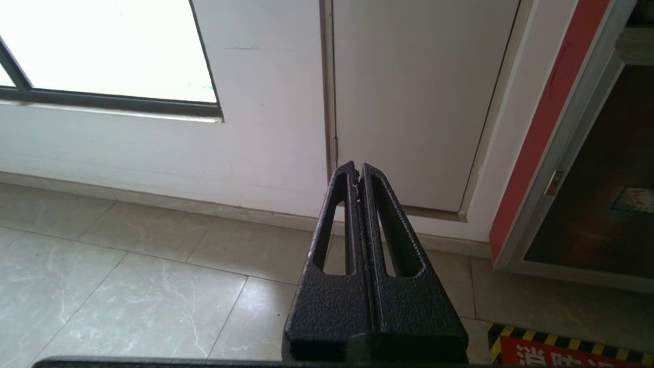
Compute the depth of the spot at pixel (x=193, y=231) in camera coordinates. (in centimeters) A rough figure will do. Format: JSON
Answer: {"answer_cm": 156}
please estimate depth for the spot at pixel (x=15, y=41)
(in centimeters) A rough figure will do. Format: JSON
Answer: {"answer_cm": 137}
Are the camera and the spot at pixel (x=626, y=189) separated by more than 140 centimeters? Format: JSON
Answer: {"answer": false}
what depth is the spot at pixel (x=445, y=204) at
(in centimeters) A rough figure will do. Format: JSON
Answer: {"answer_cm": 132}
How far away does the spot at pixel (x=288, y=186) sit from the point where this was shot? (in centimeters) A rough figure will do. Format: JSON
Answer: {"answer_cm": 141}
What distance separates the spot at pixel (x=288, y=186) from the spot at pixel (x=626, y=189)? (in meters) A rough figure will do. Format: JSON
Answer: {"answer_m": 1.09}
